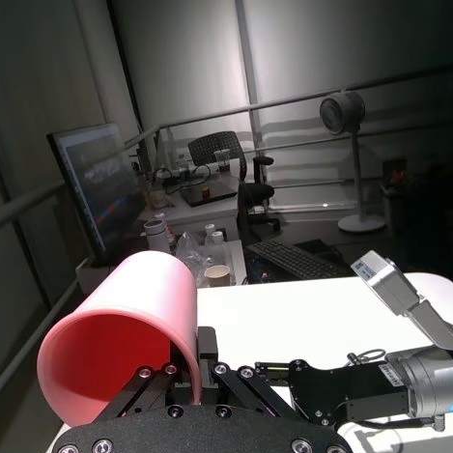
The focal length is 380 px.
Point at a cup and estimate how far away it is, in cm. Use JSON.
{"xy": [217, 274], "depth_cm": 115.2}
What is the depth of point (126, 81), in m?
3.166
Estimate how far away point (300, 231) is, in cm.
313.7
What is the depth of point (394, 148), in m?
2.978
